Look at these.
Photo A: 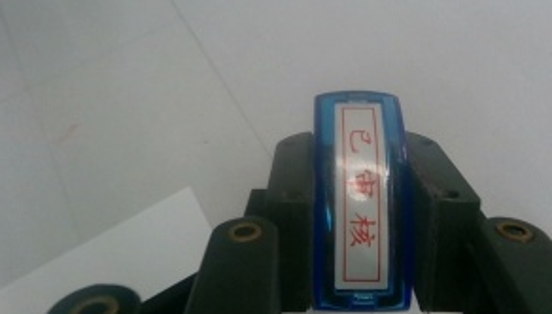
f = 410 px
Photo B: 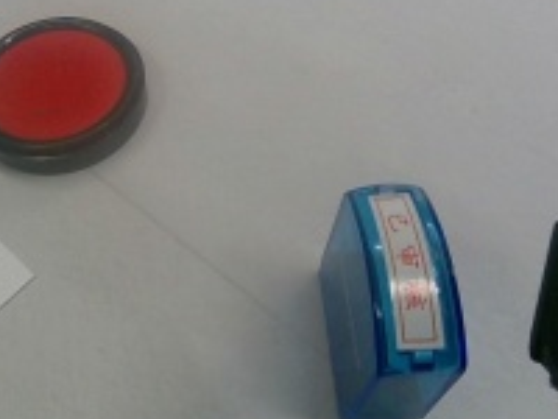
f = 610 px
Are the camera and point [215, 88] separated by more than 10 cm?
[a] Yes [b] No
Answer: a
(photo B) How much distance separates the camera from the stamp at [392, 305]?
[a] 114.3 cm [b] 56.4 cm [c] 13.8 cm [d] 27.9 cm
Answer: c
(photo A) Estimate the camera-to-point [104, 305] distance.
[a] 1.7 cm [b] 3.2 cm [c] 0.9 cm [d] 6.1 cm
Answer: d
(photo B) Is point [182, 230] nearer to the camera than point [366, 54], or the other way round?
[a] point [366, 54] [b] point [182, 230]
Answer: b
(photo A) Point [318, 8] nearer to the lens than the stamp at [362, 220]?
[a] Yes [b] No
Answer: b
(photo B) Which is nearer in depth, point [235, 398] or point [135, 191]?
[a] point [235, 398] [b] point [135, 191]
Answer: a
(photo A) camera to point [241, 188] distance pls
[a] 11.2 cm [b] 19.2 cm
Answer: b
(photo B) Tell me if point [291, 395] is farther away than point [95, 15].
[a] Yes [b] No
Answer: b
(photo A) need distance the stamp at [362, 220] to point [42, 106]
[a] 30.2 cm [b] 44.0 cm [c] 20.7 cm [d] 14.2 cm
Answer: c
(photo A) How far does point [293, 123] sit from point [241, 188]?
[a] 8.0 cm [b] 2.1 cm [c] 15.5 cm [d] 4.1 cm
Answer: d
